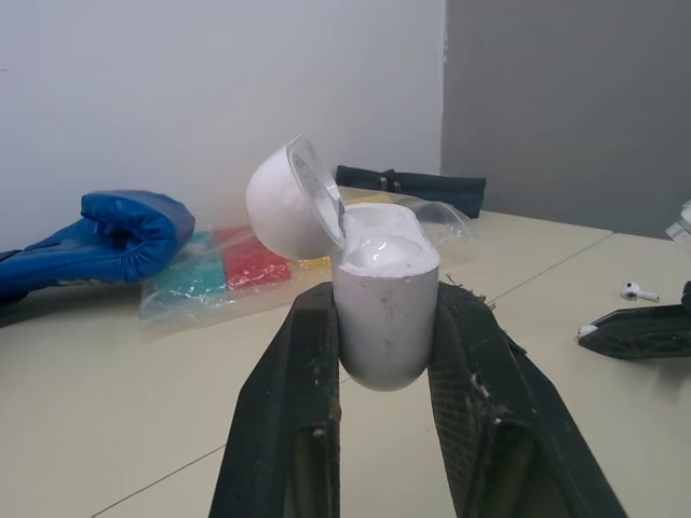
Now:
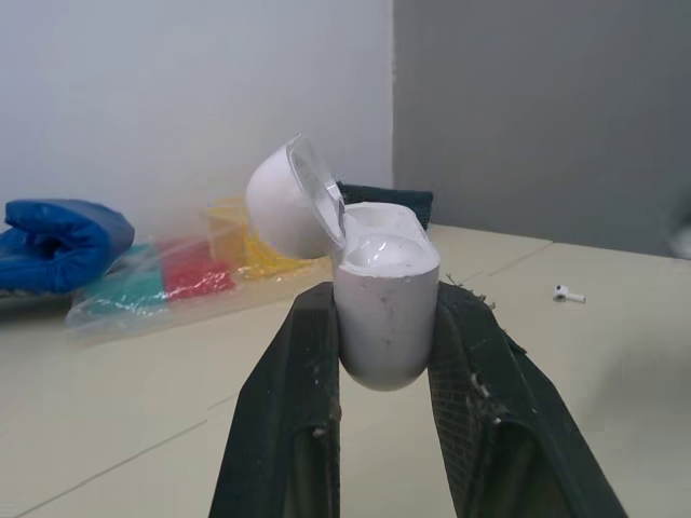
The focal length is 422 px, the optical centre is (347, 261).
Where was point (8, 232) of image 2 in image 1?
[79, 222]
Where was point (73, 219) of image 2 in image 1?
[144, 212]
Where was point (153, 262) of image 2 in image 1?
[216, 253]
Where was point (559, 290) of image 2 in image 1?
[630, 288]
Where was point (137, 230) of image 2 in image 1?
[197, 219]
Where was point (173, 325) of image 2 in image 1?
[240, 316]
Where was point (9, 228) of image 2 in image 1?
[81, 218]
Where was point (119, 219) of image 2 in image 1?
[181, 209]
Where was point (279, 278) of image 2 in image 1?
hidden
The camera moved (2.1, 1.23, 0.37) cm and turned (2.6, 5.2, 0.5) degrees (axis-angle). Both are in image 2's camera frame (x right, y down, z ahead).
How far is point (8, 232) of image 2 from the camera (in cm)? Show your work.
In image 1: (79, 222)
Lens distortion: too large to triangulate
Estimated depth ≈ 45.6 cm
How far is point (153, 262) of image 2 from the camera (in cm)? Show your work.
In image 1: (216, 253)
Lens distortion: small
Corrected for the turn = (216, 253) rotated by (-2.6, -5.2, -0.5) degrees = (173, 274)
Disparity in x = 173 − 153 = 20 px
Pixels from centre = 173 − 347 = -174 px
Depth = (focal length × move right − pixels from centre × move ahead) ÷ disparity = (422 × 2.1 − (-174) × 0.37) ÷ 20 = (886.2 − (-64.38)) ÷ 20 = 950.58 ÷ 20 = 47.5 cm
